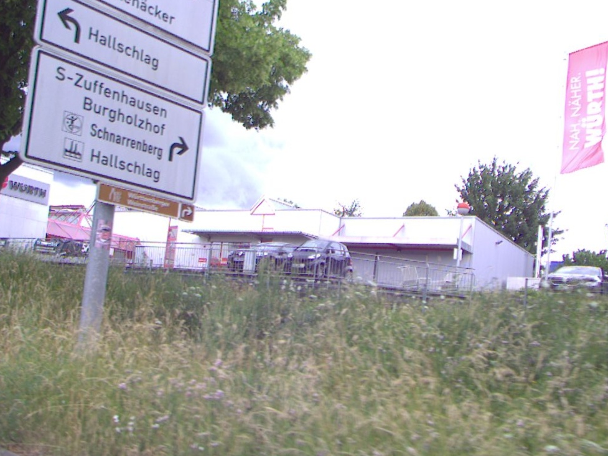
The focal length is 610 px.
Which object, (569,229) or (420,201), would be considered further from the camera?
(420,201)

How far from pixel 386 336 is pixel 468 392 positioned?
144 cm

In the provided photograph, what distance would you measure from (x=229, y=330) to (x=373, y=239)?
3548cm

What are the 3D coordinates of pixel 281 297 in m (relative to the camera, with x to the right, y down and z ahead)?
(-0.34, 1.04, 9.43)

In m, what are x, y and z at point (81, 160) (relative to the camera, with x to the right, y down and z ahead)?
(-2.26, -0.65, 6.40)

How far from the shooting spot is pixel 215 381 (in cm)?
629

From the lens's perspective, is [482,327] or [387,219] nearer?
[482,327]

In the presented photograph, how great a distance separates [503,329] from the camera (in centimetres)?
688

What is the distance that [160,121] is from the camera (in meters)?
7.02

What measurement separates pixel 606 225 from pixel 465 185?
42.3 feet

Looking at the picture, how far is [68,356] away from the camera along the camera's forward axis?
4.83m

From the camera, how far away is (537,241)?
58529 millimetres

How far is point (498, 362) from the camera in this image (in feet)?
19.6

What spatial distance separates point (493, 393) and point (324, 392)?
1.66 m

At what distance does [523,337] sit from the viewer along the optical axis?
6645mm

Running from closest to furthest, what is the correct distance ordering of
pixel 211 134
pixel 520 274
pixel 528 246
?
pixel 211 134, pixel 520 274, pixel 528 246

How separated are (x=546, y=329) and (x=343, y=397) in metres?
2.62

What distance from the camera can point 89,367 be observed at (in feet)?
16.6

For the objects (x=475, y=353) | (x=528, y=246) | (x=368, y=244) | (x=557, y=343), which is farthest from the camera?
(x=528, y=246)

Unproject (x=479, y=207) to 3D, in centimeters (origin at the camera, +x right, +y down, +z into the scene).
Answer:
(1669, -181, 5847)

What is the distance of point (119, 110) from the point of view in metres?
6.70

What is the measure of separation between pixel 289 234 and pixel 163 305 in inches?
1401

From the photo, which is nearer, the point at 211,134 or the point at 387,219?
the point at 211,134
